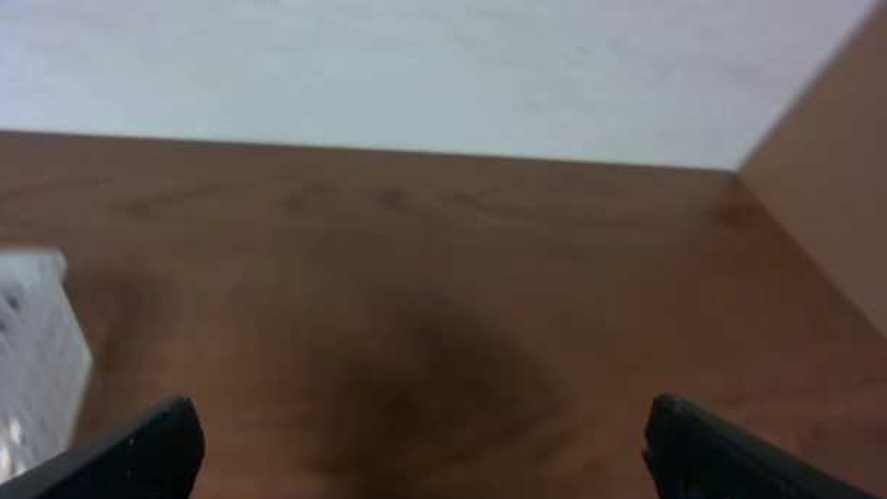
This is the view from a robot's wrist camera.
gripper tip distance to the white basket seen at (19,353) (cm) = 22
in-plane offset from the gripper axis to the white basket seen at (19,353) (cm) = 18 left; 6 down
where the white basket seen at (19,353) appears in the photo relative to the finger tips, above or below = above
